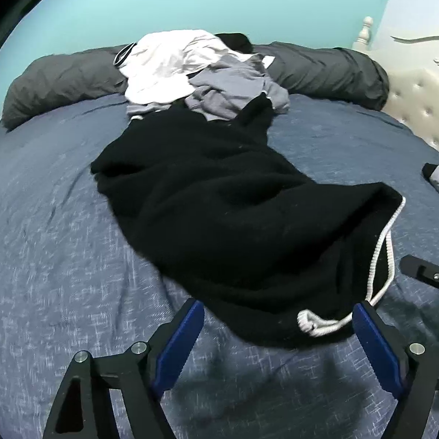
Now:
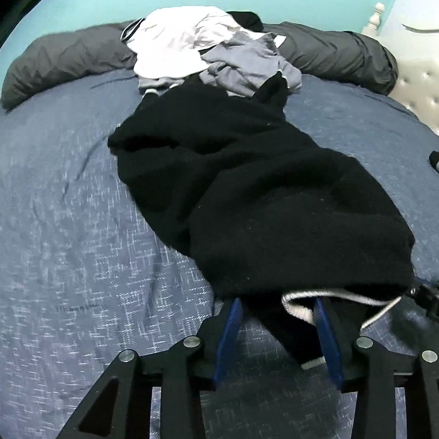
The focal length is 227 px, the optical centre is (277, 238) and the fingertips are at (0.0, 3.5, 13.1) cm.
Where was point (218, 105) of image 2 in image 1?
[194, 131]
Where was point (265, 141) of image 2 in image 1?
[233, 164]
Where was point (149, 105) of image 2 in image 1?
[128, 132]
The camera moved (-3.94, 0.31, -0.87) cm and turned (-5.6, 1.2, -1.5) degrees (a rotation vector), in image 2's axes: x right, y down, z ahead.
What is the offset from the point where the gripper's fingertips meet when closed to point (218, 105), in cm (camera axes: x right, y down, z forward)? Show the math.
In image 1: (194, 131)
Lens distortion: too large to triangulate
Depth: about 24.1 cm
Right of the camera: about -7.3 cm
Down from the camera: about -16.5 cm
Offset = (right, down, depth) - fingertips = (-7.3, -16.5, 24.1) - (0.0, 3.5, 13.1) = (-7.3, -20.0, 11.0) cm
Between the fingers? no
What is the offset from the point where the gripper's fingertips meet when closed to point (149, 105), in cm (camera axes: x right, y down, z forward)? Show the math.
In image 1: (128, 132)
Lens distortion: too large to triangulate
Depth: about 21.0 cm
Right of the camera: about -15.6 cm
Down from the camera: about -16.3 cm
Offset = (right, down, depth) - fingertips = (-15.6, -16.3, 21.0) - (0.0, 3.5, 13.1) = (-15.6, -19.8, 7.9) cm
Between the fingers? no
